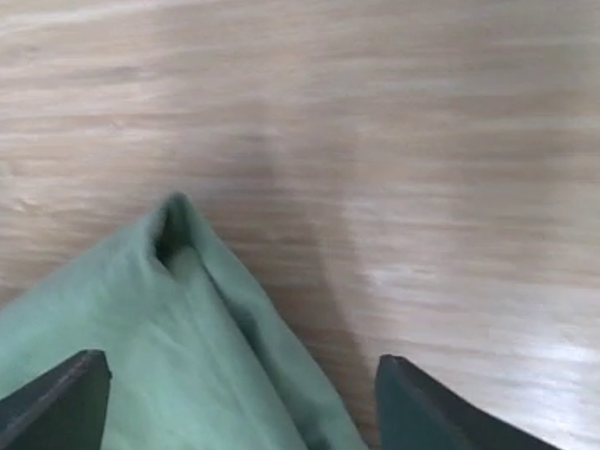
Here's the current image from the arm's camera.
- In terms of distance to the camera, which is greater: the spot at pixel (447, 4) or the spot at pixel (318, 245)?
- the spot at pixel (318, 245)
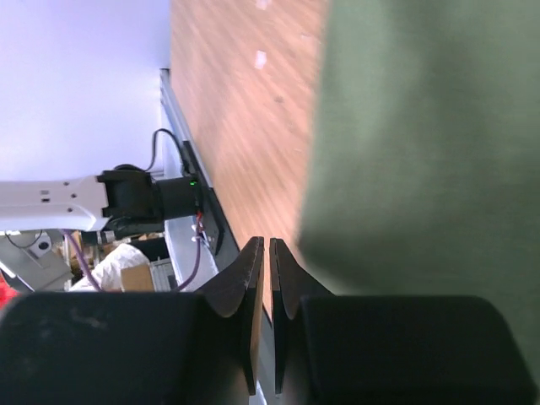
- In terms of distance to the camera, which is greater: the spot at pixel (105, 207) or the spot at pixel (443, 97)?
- the spot at pixel (105, 207)
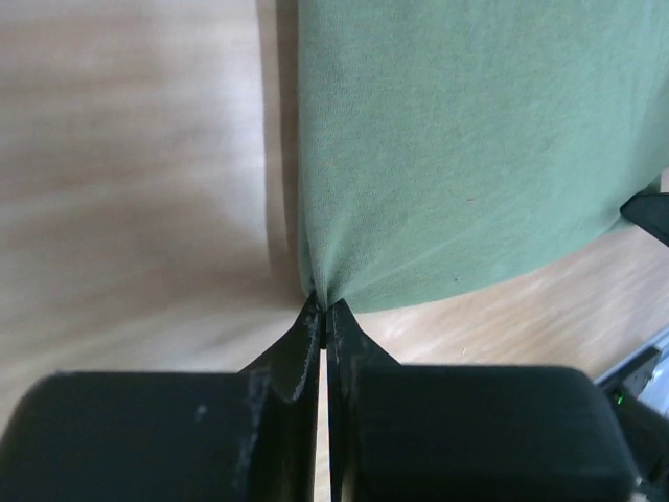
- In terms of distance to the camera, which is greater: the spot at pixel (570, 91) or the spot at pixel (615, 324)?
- the spot at pixel (615, 324)
